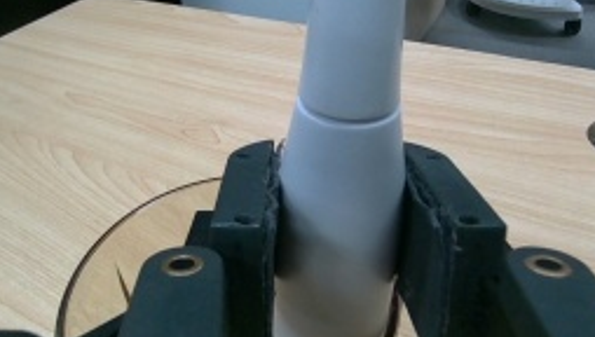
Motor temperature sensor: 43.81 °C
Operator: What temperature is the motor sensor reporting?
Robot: The motor temperature sensor reads 43.81 °C.
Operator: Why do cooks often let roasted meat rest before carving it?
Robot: Resting helps the meat hold on to more of its juices when it is cut.
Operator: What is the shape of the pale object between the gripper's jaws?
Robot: It is rounded and tapers so that it gets narrower towards the top.
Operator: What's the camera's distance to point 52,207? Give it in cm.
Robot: About 29.6 centimeters.
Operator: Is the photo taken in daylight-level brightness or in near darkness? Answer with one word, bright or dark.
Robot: Bright
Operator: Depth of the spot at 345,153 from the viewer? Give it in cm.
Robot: Depth: 8.3 centimeters.
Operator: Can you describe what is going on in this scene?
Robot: A dark gripper has its two jaws on either side of a smooth, pale grey or white object with a seam around it. Below is a table with a light wood-grain surface, and a see-through brownish item with a curved rim sits behind the gripper. Part of a grey floor shows in the background.
